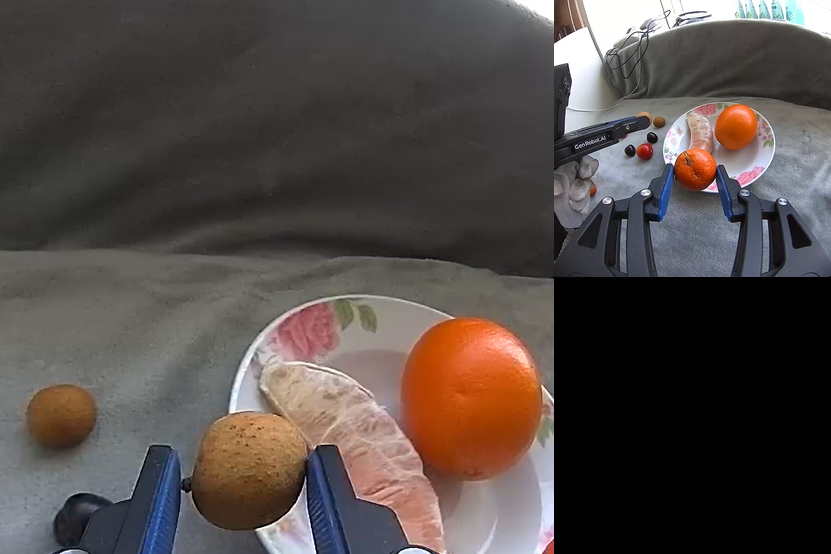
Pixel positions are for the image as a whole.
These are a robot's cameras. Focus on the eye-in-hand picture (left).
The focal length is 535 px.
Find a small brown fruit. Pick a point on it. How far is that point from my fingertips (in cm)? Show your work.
Where the fingertips would meet: pixel (243, 462), depth ≈ 13.1 cm
Small brown fruit: pixel (249, 483), depth ≈ 11.4 cm
Ahead = object depth - fingertip depth = 11.4 - 13.1 = -1.7 cm
Right of the fingertips ≈ 0.1 cm
Down from the fingertips ≈ 0.0 cm
Total distance = sqrt(ahead^2 + right^2 + down^2) = sqrt((-1.7)^2 + 0.1^2 + 0.0^2) = 1.7 cm
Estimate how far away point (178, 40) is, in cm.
24.0
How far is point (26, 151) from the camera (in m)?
0.263
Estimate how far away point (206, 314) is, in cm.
26.7
